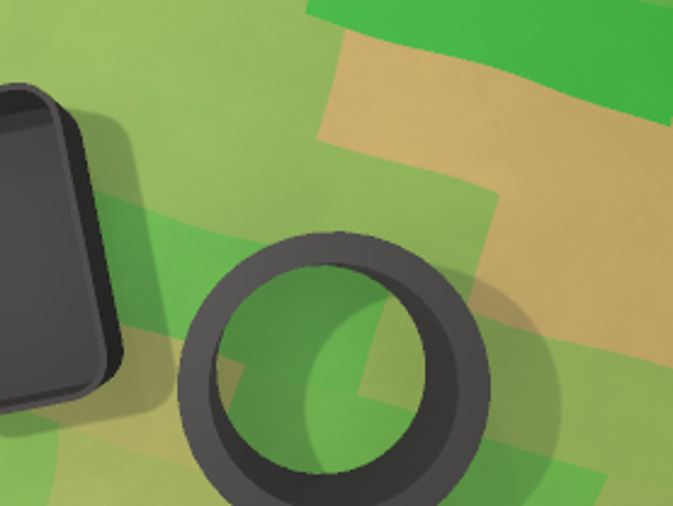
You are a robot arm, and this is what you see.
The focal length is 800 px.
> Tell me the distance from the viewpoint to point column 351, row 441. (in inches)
11.5 in.
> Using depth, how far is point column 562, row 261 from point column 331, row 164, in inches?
3.6 in.
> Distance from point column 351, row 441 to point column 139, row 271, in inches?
3.9 in.
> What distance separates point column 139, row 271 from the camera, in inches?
11.2 in.
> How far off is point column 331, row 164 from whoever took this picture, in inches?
11.6 in.
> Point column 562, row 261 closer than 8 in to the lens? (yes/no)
No.
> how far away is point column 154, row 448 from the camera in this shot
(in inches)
11.2 in.
